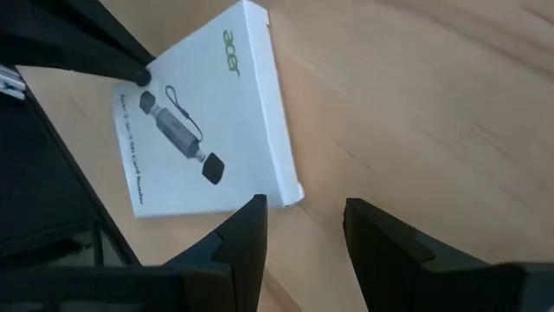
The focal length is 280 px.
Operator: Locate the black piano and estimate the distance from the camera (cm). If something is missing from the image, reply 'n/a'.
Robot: n/a
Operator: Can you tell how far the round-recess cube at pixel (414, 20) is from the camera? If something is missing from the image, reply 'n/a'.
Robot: n/a
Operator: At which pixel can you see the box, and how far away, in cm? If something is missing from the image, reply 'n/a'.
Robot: (199, 142), 13.6 cm
